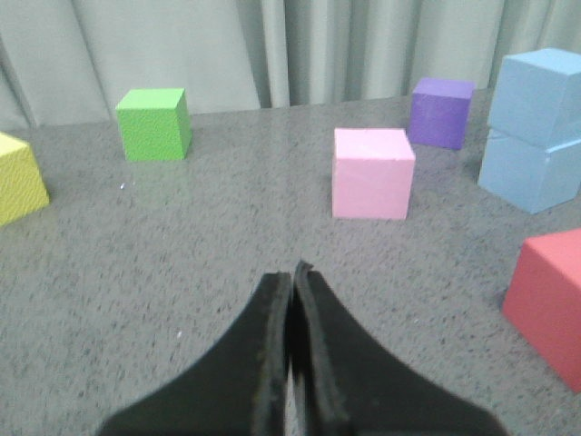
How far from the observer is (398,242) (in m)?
0.354

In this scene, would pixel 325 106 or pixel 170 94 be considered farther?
pixel 325 106

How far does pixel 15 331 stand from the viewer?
0.919 feet

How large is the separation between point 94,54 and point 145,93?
4.57 inches

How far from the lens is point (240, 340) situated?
82mm

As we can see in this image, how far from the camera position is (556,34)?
667 millimetres

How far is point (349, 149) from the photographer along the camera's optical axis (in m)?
0.366

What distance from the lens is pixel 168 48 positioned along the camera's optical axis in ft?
1.824

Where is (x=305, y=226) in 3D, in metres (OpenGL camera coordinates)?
(0.012, -0.024, -0.374)

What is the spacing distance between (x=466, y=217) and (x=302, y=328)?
325mm

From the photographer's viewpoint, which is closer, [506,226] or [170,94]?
[506,226]

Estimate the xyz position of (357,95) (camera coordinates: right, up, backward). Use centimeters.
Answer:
(10.0, 15.4, -67.5)

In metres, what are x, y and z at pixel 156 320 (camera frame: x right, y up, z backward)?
(-0.086, -0.078, -0.286)

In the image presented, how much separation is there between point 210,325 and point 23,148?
8.97 inches

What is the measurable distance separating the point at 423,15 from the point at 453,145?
0.803 feet

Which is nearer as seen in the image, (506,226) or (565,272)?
(565,272)

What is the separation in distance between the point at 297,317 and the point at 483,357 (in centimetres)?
19.9

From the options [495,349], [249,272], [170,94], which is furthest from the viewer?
[170,94]

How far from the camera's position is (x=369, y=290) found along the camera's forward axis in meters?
0.308

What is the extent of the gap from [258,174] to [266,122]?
0.142 m

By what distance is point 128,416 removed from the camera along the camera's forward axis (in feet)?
0.188

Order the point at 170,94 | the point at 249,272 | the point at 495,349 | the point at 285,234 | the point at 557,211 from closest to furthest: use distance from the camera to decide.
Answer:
the point at 495,349, the point at 249,272, the point at 285,234, the point at 557,211, the point at 170,94

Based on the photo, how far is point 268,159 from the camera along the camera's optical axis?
0.484 metres
